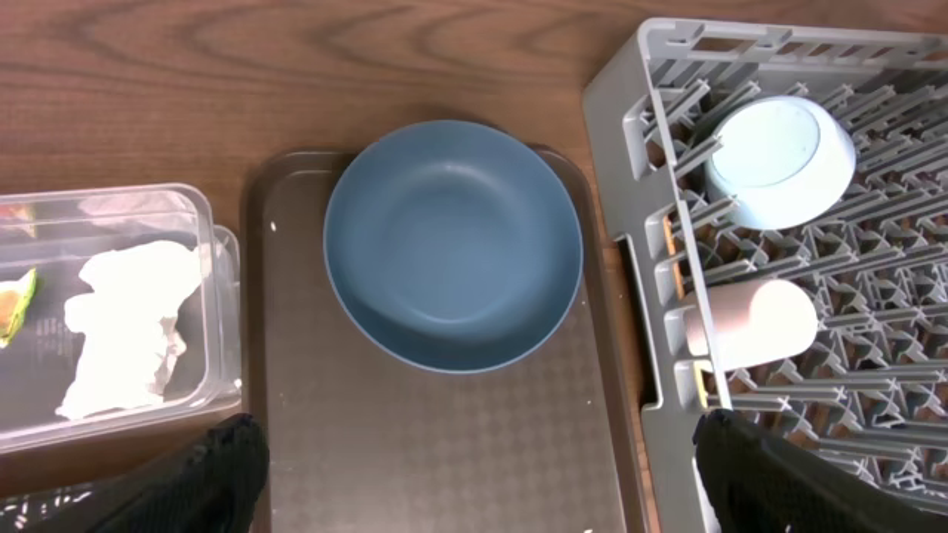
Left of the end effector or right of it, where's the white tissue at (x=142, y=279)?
left

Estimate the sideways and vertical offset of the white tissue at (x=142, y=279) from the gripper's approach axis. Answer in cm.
left by 23.0 centimeters / down by 7.9 centimeters

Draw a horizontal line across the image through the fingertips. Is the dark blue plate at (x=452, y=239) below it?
no

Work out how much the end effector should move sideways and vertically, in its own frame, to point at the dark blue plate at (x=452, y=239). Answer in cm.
left by 2.2 centimeters / down by 8.9 centimeters

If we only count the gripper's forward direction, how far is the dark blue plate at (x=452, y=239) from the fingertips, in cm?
31.4 centimeters

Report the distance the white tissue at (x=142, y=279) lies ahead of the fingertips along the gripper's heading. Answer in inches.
8.6 inches

